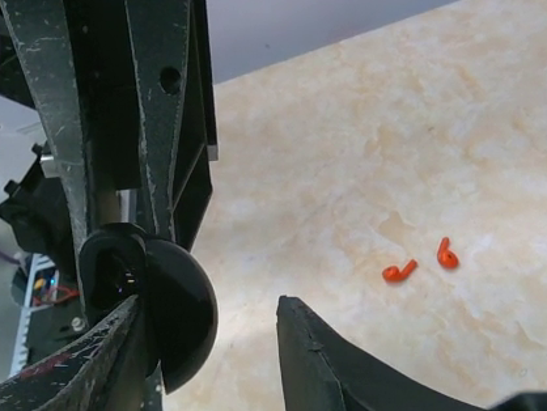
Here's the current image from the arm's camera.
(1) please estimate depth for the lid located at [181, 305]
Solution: Around 14.3 centimetres.
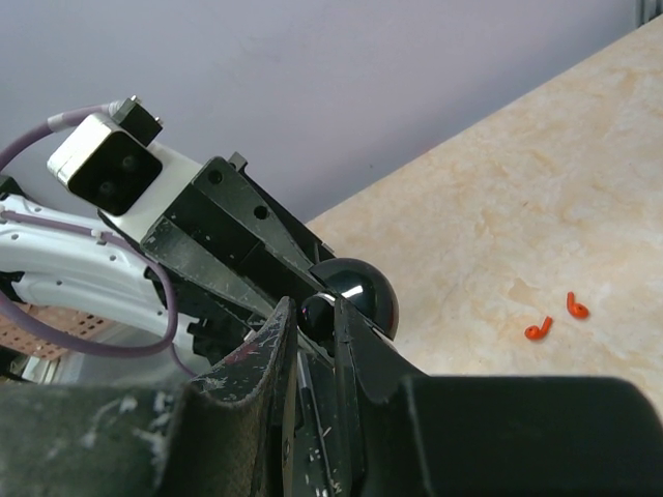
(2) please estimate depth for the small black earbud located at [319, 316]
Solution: Around 14.1 centimetres.
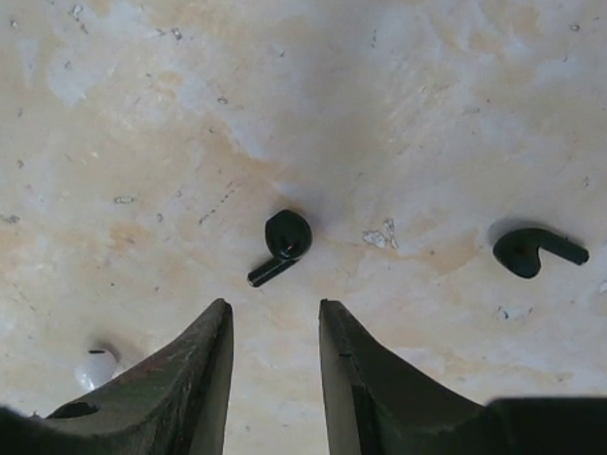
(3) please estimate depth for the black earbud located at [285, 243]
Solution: Around 17.1 centimetres.
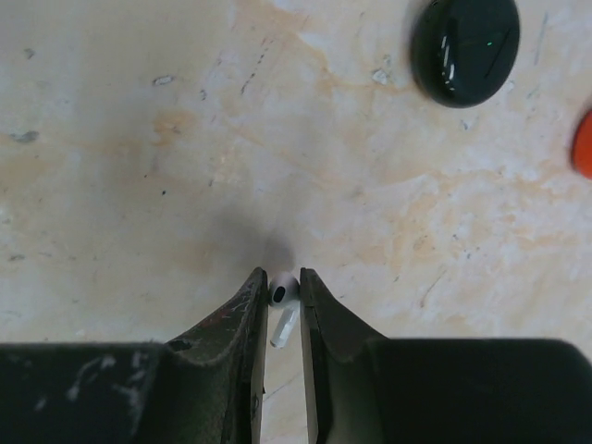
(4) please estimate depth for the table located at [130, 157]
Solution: Around 11.7 centimetres.
